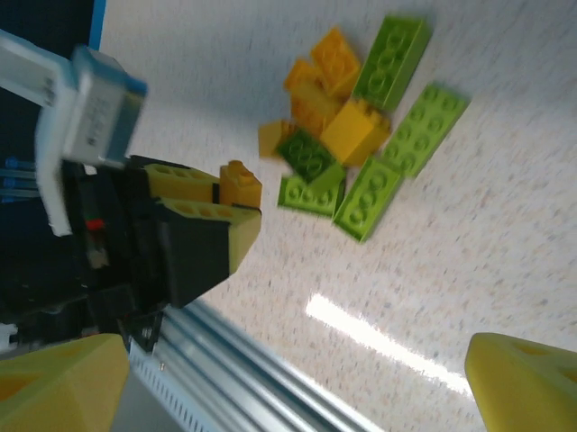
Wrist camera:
Along the image's horizontal axis, which side of the jaws does the bigger green brick at (x=401, y=40) fall on?
right
Compared with the lime brick at (x=439, y=107), which side is the orange lego at (x=334, y=56) on in the image, left or right?
left
To decrease the distance from the orange lego at (x=334, y=56), which vertical direction in the image should the gripper take?
up
If someone slid the lime brick at (x=439, y=107) over to the bigger green brick at (x=401, y=40), would it travel up or down in the frame?
up
